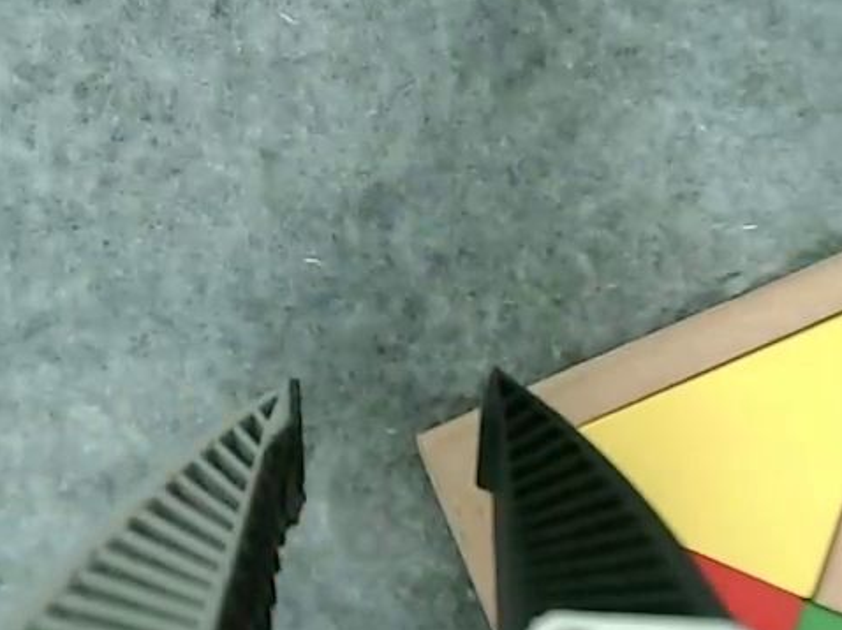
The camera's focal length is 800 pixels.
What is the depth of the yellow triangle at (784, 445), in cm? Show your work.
Real size ≈ 3.8 cm
Endpoints: (745, 355), (829, 547)
Size in pixels = √((829 - 745)² + (547 - 355)²) = 210 px
Distance from the camera = focal length · real size / size in pixels = 800 · 3.8 / 210 = 14.5 cm
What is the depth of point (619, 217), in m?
0.154
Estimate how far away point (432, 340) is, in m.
0.149
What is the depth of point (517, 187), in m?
0.153
